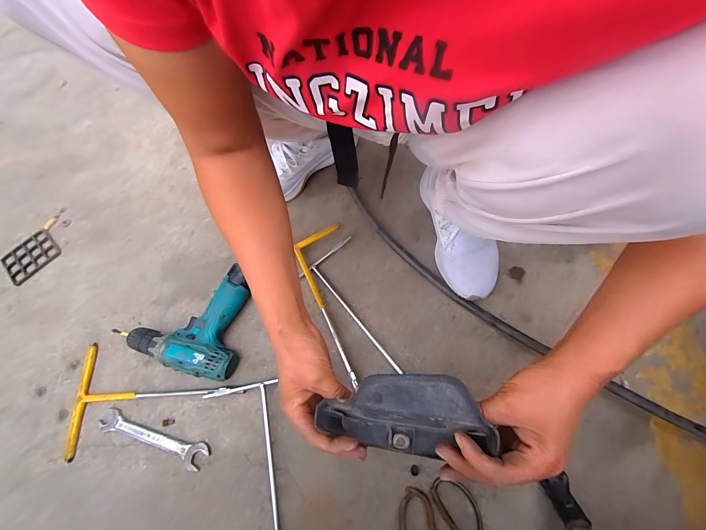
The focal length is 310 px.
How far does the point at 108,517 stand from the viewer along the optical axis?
0.451 m

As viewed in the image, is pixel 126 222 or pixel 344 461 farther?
pixel 126 222

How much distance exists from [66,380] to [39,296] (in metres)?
0.179

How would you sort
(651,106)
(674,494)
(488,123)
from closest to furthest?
(651,106)
(488,123)
(674,494)

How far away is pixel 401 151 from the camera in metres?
0.657

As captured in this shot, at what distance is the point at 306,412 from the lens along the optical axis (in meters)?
0.315

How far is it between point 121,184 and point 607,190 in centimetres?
83.5

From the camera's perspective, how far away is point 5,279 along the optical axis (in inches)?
23.73

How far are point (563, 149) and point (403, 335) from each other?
0.396 meters

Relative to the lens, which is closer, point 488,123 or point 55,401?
point 488,123

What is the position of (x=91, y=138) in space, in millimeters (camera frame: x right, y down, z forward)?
(-621, -300, 743)

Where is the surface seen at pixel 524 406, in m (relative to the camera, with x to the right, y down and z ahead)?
(0.144, 0.119, 0.263)

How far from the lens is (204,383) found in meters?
0.520

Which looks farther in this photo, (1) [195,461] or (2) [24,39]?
(2) [24,39]

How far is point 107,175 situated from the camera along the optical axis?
69.4 centimetres

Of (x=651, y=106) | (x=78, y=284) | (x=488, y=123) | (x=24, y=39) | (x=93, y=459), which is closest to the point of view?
(x=651, y=106)

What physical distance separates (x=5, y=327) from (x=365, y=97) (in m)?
0.767

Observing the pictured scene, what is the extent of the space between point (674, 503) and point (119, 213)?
41.30 inches

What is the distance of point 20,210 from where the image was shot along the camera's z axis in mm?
666

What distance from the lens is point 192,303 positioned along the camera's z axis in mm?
568

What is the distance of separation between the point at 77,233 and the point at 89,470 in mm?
446

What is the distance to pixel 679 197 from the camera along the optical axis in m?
0.153

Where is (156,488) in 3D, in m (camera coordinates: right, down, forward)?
(-0.291, 0.332, 0.463)
